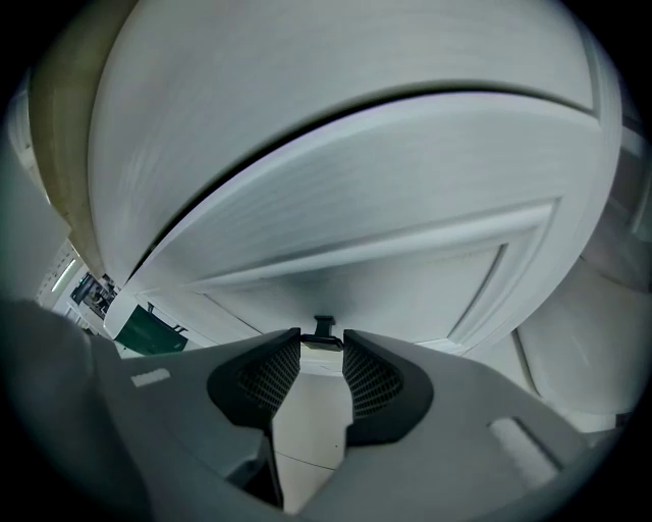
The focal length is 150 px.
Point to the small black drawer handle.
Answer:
[324, 329]

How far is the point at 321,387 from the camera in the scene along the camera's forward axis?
45.1 centimetres
